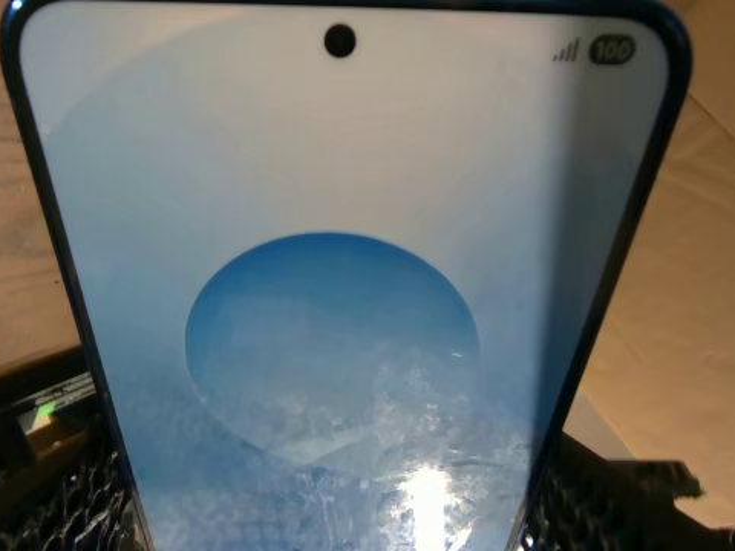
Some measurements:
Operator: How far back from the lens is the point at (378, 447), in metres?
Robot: ~0.087 m
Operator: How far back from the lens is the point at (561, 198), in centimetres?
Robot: ~6.8 cm
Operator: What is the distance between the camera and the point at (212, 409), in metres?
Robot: ~0.081 m
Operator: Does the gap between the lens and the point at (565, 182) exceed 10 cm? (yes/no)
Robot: no
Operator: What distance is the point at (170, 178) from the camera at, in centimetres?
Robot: ~6.4 cm
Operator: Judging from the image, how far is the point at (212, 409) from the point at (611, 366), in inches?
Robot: ~36.0 in
